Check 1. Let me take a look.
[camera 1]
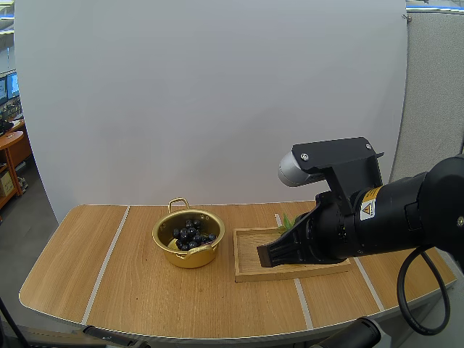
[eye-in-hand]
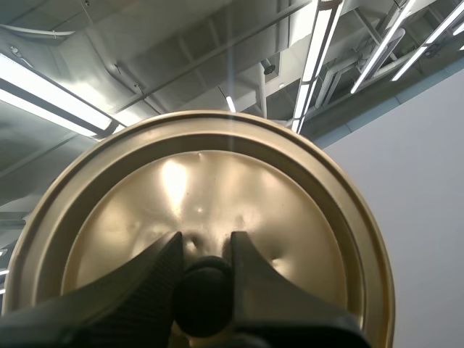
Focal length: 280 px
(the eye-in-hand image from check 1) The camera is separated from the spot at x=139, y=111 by 1.9 meters.
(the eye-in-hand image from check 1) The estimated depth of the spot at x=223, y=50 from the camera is 1.8 meters.
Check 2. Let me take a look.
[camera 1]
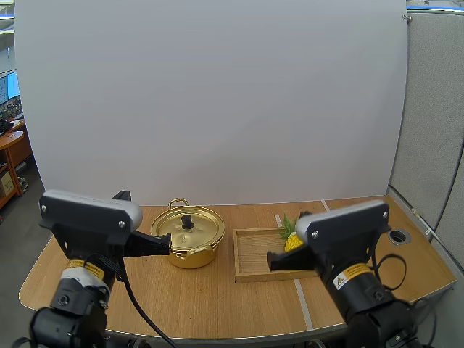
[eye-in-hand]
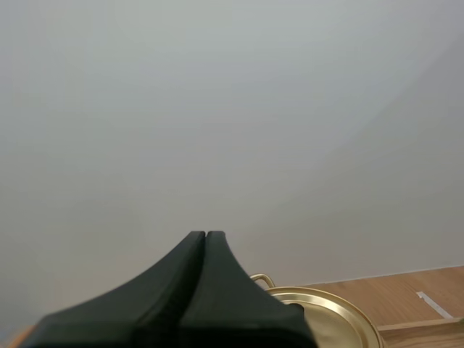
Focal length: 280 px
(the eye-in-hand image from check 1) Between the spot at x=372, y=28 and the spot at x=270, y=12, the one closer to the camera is the spot at x=270, y=12.
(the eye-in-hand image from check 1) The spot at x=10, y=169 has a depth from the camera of 1.9 meters.
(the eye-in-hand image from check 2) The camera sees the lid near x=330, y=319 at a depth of 0.3 meters.
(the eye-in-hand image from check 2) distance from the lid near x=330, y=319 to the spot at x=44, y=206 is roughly 0.5 meters
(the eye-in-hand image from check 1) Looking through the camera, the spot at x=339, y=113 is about 3.7 meters away.
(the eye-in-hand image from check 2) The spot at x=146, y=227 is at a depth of 0.5 meters.
